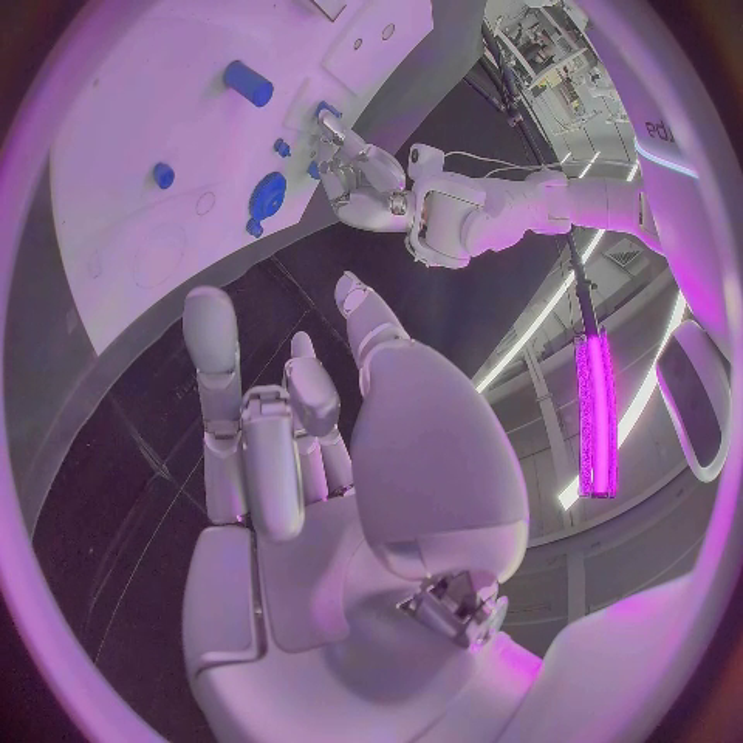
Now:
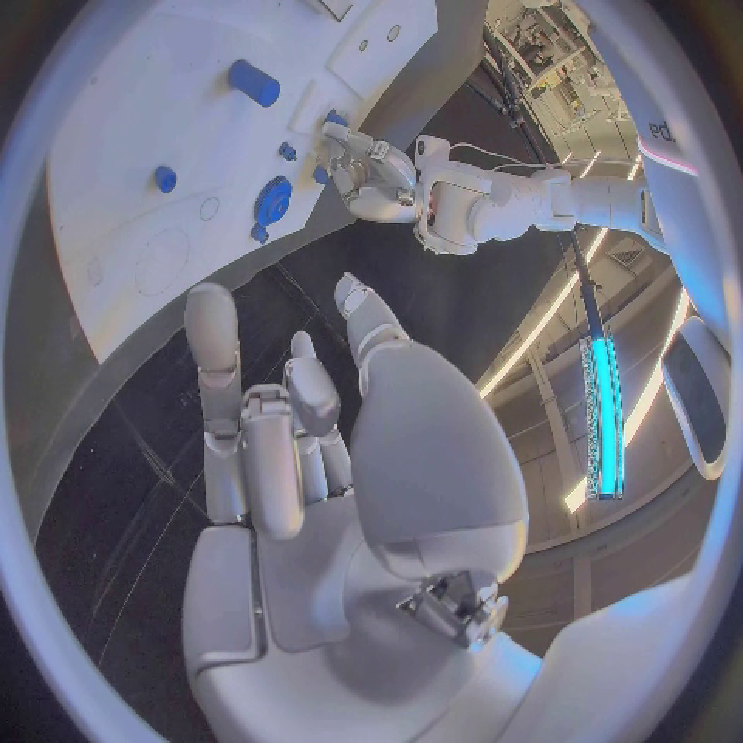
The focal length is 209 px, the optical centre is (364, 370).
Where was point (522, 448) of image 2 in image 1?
[517, 444]
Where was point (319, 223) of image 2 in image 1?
[314, 218]
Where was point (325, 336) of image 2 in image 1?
[321, 331]
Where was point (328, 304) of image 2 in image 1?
[325, 299]
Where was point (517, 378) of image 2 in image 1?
[513, 375]
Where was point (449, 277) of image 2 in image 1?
[445, 274]
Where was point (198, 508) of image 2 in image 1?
[195, 503]
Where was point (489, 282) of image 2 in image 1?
[485, 279]
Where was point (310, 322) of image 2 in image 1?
[305, 316]
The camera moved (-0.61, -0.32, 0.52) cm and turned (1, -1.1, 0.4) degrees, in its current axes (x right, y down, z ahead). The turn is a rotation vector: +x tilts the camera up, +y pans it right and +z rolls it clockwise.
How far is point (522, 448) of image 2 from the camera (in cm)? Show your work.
Match in image 1: (517, 444)
Lens distortion: too large to triangulate
Depth by eye: about 234.5 cm
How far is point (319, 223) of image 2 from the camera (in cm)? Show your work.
Match in image 1: (314, 218)
Lens distortion: too large to triangulate
Depth by eye: about 47.1 cm
